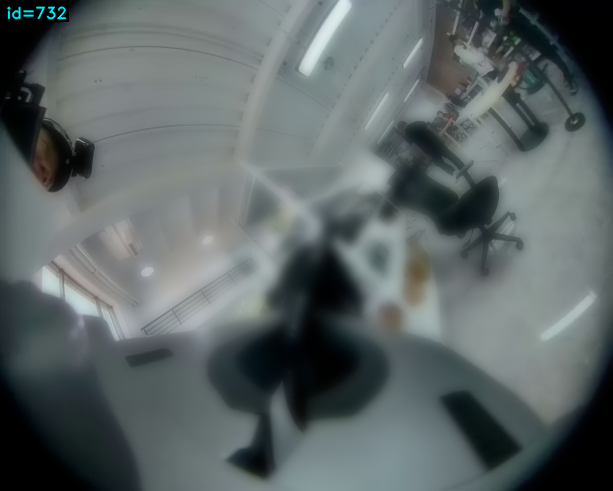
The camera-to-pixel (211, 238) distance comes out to 6.03 m.
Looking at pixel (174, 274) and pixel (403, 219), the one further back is pixel (174, 274).
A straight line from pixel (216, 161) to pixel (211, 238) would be 5.47 m long.
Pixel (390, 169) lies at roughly 4.40 m from the camera.
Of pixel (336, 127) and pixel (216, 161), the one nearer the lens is pixel (216, 161).
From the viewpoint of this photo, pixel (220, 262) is 6.78 m away.
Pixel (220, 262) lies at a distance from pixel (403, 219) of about 7.62 m.
